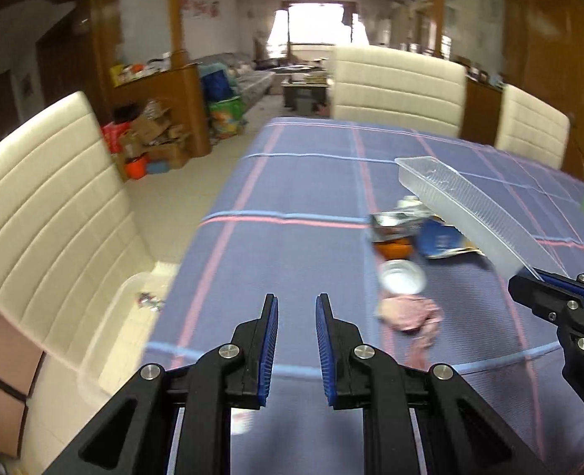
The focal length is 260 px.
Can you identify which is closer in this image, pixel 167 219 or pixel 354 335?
pixel 354 335

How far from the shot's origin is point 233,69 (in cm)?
383.8

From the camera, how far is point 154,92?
1.77 metres

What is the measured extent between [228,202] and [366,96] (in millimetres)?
537

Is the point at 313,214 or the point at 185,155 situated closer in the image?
the point at 313,214

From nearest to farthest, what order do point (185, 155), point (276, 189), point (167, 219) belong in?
point (276, 189), point (167, 219), point (185, 155)

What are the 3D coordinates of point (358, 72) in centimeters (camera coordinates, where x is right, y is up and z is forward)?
(17.7, 44.8, 58.0)

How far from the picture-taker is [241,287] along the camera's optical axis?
0.738 feet

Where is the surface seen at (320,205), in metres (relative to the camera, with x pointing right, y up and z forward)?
(0.034, 0.038, 0.309)

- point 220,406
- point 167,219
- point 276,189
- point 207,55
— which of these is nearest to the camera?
point 220,406

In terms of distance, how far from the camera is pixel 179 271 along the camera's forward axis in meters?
0.24

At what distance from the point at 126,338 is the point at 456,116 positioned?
1071 mm

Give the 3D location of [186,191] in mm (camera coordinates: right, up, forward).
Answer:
(-787, 343, 1794)

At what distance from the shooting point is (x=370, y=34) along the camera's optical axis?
4.06m

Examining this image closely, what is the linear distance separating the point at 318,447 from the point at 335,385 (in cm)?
10.8

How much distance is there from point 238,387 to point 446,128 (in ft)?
2.69

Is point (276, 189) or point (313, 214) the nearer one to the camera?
point (313, 214)

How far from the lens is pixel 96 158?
0.40m

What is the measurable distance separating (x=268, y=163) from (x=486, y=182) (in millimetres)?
398

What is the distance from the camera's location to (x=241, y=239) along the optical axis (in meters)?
0.27

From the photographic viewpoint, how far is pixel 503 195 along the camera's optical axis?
1.118 ft

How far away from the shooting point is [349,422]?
13.7cm

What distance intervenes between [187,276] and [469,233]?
241mm
